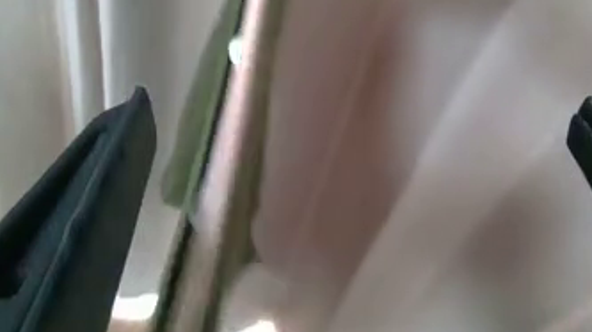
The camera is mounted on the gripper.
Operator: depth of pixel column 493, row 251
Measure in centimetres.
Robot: It's roughly 60.5 cm from the lens.
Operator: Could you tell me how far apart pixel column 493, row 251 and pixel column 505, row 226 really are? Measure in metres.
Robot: Roughly 0.047 m.
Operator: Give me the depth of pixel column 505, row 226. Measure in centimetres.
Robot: Estimated at 56.9 cm.
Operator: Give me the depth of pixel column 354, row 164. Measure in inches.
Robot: It's about 22.8 in away.
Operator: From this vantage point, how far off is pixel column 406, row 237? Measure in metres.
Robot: I'd estimate 0.639 m.
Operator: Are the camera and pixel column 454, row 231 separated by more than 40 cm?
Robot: Yes.
